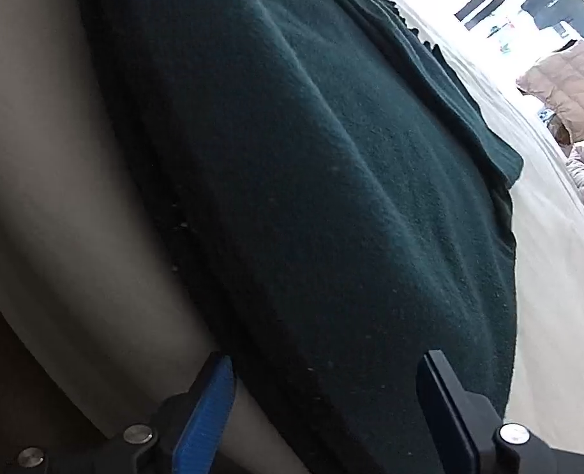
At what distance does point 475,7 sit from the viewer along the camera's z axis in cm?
201.8

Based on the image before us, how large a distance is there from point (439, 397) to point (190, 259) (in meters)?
0.08

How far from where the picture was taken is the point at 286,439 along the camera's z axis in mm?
113

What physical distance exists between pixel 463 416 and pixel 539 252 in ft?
1.26

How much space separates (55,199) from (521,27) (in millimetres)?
3805

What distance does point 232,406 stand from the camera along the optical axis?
0.348 feet

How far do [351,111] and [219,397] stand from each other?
196 mm

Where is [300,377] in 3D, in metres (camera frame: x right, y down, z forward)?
(0.002, 0.042, 0.112)

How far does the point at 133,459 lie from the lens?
0.06 m

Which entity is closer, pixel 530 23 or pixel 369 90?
pixel 369 90

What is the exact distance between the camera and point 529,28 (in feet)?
8.63

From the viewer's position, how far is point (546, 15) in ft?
8.04

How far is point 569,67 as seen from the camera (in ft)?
5.29

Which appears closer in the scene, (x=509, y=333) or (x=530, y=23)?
(x=509, y=333)

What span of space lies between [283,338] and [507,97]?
109.0 cm

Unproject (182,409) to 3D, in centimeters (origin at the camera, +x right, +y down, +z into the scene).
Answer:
(-2.5, 3.8, 8.0)

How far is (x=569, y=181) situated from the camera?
1033mm

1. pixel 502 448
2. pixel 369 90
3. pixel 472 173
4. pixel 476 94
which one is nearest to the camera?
pixel 502 448

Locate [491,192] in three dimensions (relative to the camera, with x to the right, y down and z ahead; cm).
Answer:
(19.2, -4.5, 34.4)

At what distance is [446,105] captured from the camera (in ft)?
1.17

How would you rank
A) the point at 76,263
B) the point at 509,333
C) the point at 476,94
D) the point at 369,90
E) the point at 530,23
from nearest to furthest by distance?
the point at 76,263 → the point at 509,333 → the point at 369,90 → the point at 476,94 → the point at 530,23

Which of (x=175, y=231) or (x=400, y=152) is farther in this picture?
(x=400, y=152)
